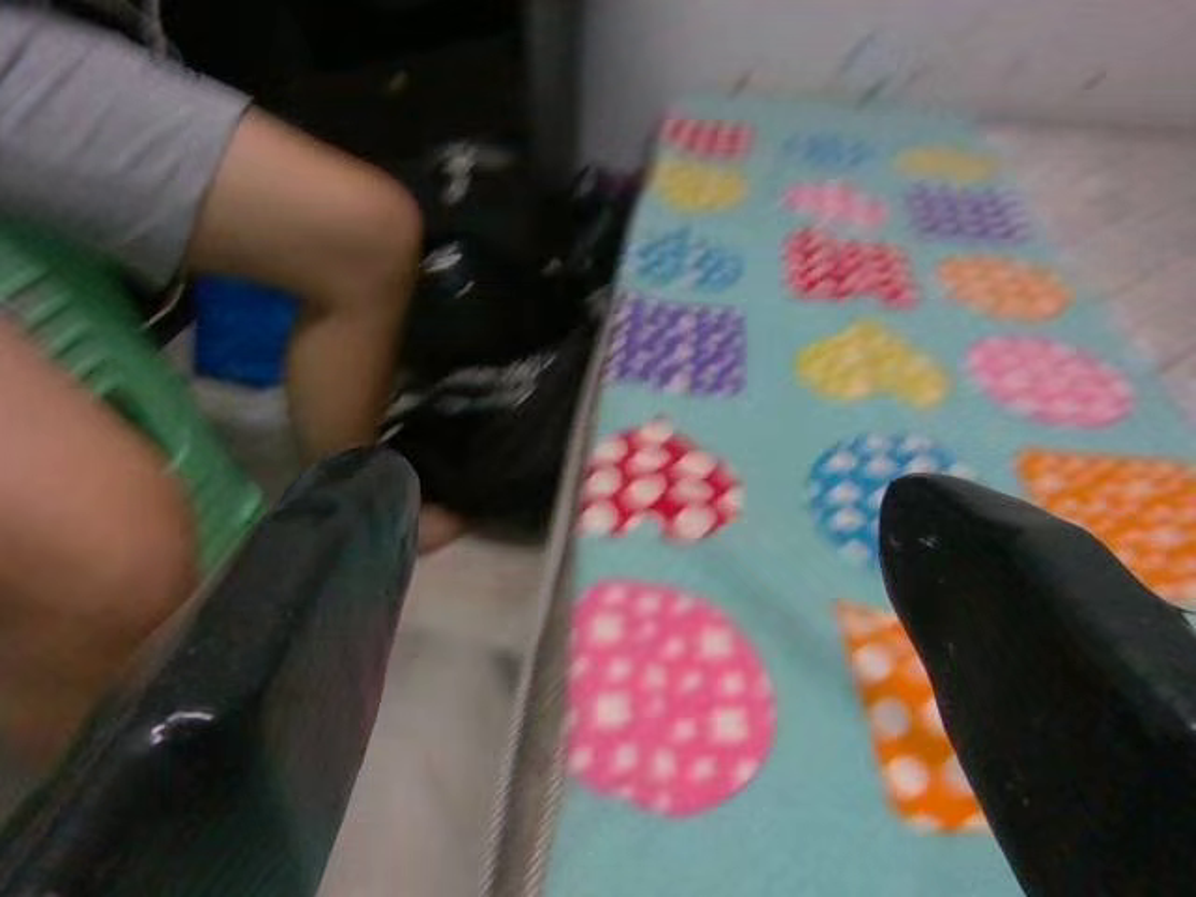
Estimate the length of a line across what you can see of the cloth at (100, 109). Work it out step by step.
Real span ≈ 17.3 cm
Endpoints: (50, 229), (130, 41)
Apparent span = sqrt((130 - 50)^2 + (229 - 41)^2) = 204 px
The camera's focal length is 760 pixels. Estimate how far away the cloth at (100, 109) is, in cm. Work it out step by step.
Distance = focal length * real span / apparent span = 760 * 17.3 / 204 = 64.5 cm
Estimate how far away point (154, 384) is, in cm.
76.5
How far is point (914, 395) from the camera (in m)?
0.619
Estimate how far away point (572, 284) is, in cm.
96.7
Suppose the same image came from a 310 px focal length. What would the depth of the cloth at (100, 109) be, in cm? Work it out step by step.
Distance = focal length * real span / apparent span = 310 * 17.3 / 204 = 26.3 cm
